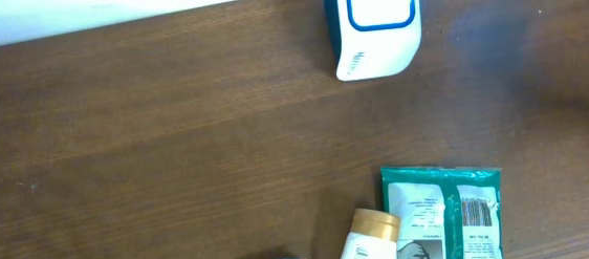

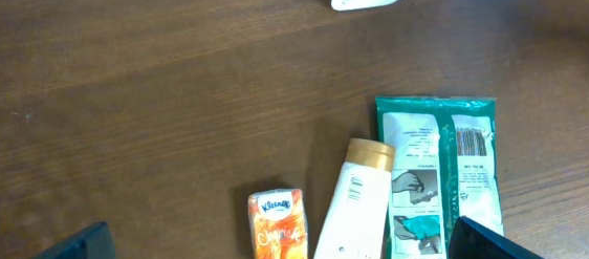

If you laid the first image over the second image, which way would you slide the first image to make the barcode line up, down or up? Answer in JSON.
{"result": "up"}
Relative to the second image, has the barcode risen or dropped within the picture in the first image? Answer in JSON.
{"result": "dropped"}
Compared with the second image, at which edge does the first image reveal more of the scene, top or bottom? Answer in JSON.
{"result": "top"}
